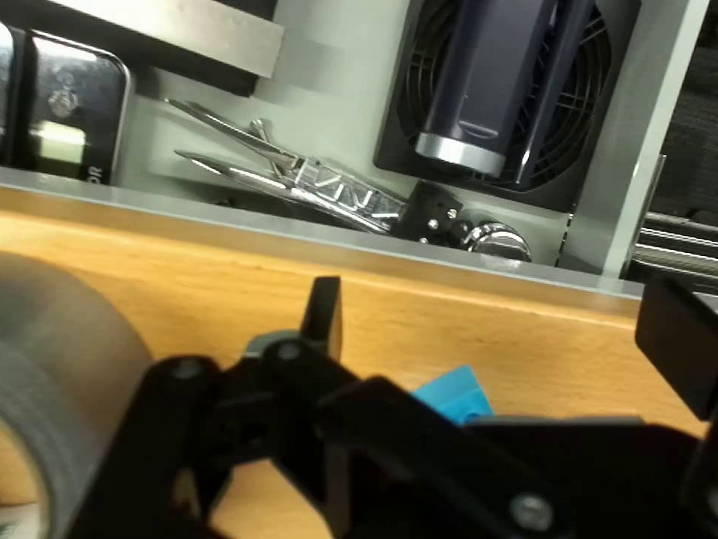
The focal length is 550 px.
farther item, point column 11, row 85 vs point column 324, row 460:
Point column 11, row 85.
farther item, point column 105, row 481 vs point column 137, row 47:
Point column 137, row 47.
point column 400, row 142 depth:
11.8 inches.
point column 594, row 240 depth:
11.6 inches.
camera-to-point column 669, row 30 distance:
10.2 inches.
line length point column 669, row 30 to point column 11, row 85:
12.4 inches.
